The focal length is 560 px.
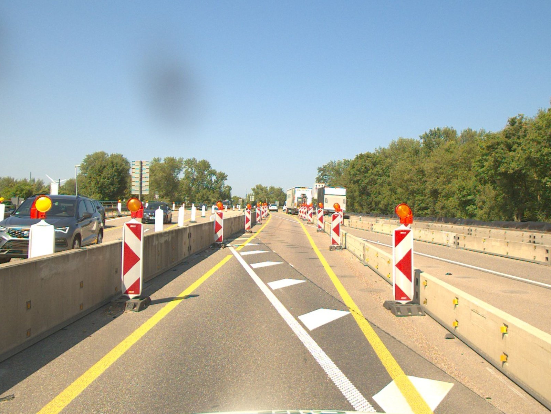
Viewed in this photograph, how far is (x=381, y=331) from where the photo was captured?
748 centimetres

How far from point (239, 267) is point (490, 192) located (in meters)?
39.7

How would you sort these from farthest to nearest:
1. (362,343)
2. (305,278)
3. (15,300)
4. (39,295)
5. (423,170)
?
1. (423,170)
2. (305,278)
3. (362,343)
4. (39,295)
5. (15,300)

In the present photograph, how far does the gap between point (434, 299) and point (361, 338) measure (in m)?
2.08

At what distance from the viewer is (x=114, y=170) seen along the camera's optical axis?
73.0m

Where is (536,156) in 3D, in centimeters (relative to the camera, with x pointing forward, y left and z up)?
(3838, -1795, 329)

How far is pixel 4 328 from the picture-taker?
523 centimetres

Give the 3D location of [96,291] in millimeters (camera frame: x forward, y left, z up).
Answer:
(7805, 2508, -1130)

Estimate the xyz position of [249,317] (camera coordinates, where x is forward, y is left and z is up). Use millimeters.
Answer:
(7776, 370, -1465)

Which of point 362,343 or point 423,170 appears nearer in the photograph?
point 362,343

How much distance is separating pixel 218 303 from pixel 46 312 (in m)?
3.04

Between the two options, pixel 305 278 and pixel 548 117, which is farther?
pixel 548 117

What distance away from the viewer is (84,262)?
303 inches

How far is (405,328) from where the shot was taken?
284 inches

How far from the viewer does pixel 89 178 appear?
72.6 meters

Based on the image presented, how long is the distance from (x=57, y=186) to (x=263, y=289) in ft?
136

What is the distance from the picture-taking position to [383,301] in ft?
30.1

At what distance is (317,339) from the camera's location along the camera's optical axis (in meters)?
6.51

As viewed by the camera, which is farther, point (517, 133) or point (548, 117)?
point (517, 133)

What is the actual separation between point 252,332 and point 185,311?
5.15ft

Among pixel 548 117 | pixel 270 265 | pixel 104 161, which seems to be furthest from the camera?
pixel 104 161

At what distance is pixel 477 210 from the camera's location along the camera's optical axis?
53166 millimetres

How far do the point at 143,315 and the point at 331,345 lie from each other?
306 cm
